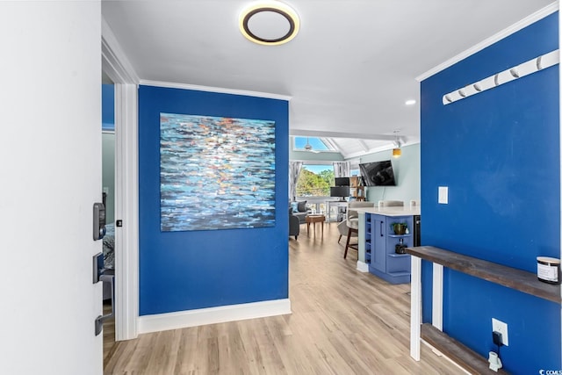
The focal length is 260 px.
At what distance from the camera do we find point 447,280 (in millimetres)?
2070

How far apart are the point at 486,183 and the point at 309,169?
809cm

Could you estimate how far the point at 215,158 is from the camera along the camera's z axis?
2.52 meters

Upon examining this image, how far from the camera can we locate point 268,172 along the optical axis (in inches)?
106

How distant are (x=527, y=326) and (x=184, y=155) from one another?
2.77m

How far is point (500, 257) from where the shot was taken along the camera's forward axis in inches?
66.9

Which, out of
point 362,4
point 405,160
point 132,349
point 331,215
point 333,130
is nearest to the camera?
point 362,4

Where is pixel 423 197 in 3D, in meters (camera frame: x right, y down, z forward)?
(1.28, 0.09, 2.34)

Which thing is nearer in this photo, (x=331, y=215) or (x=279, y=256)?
(x=279, y=256)

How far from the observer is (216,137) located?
2.53 metres

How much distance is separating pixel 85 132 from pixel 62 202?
0.27 m

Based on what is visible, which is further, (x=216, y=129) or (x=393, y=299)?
(x=393, y=299)

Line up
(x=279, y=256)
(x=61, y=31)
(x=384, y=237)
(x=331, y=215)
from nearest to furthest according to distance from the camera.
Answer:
(x=61, y=31), (x=279, y=256), (x=384, y=237), (x=331, y=215)

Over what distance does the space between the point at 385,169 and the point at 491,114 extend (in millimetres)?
6062

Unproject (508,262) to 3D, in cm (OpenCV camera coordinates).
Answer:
(144, 47, 165)

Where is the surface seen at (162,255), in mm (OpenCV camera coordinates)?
(-1091, 625, 2416)

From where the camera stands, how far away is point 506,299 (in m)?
1.67

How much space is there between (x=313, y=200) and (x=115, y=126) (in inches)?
314

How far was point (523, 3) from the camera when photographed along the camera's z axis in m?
1.41

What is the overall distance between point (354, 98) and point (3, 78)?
2.93 m

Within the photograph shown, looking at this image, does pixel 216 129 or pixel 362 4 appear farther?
pixel 216 129

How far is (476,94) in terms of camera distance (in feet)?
6.05

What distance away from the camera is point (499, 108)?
171cm
